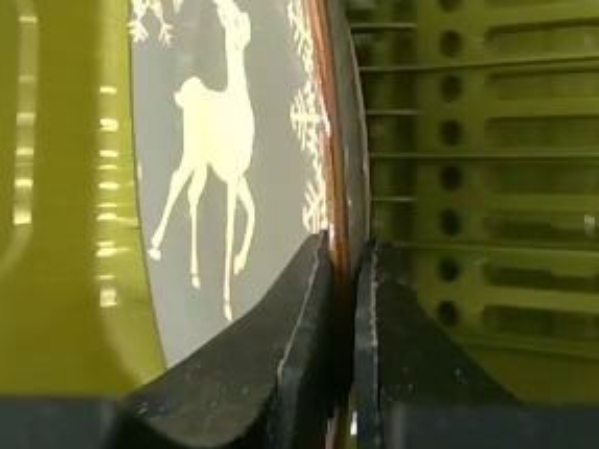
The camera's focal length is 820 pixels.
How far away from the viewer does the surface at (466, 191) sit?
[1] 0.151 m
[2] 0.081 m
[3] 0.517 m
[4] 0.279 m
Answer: 4
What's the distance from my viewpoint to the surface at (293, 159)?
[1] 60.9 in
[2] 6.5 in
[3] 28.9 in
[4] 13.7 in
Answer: 2
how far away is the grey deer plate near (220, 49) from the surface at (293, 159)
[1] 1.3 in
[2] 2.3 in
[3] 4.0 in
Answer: 2
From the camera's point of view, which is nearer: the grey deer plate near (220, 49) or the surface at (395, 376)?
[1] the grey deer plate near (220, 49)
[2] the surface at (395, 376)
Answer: 2
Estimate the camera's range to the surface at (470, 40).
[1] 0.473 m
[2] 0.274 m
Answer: 2
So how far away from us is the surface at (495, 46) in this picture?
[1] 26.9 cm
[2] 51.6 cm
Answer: 1
